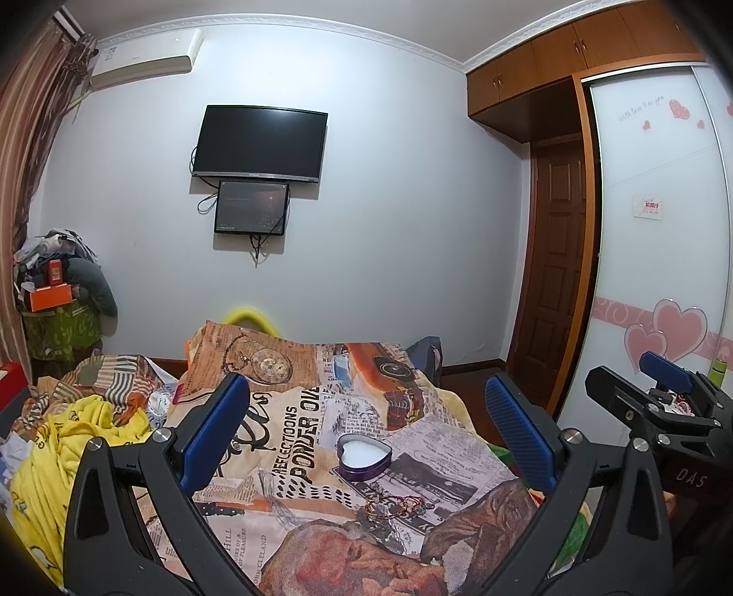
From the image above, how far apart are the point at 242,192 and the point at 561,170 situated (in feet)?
7.302

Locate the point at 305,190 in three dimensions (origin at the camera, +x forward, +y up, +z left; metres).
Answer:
(1.502, 0.595, 0.354)

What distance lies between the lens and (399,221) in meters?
1.730

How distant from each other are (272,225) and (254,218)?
106 mm

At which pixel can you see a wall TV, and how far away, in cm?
(260, 140), 128.9 cm

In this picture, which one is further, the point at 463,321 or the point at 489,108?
the point at 463,321

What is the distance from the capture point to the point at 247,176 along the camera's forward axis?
4.312 feet

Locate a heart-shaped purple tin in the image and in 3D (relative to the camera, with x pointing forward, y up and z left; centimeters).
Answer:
(365, 456), at (44.5, -28.7, 0.3)

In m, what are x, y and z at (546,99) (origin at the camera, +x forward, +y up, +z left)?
(1.147, 1.203, -1.094)

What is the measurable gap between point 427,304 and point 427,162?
979 millimetres

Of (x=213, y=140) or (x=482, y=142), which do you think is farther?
(x=482, y=142)

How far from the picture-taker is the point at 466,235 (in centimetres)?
192.9

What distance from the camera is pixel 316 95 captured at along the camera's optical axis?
4.559 feet

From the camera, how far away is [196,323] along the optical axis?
56.08 inches

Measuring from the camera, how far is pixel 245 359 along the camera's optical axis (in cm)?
74.5

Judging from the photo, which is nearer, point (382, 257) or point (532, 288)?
point (382, 257)

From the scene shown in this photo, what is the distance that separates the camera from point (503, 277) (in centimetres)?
214.4

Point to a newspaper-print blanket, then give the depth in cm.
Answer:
[283,426], 50.5 cm

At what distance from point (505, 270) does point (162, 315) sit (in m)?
2.491

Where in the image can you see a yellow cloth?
(77, 439)

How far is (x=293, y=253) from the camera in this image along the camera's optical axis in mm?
1552
